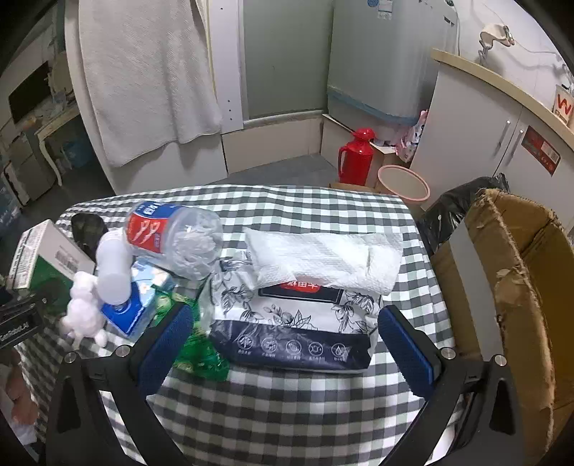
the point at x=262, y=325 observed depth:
14 centimeters.
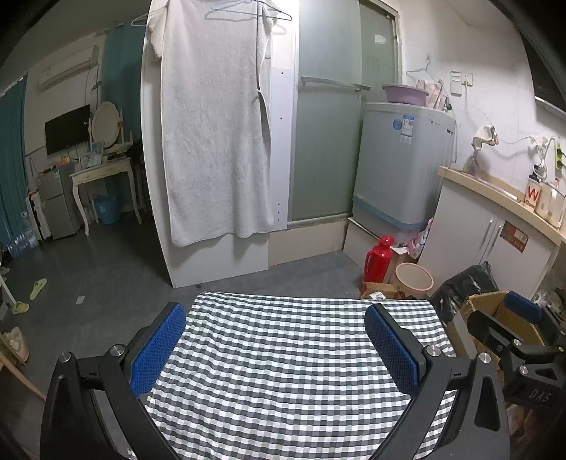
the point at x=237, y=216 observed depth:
109 centimeters.
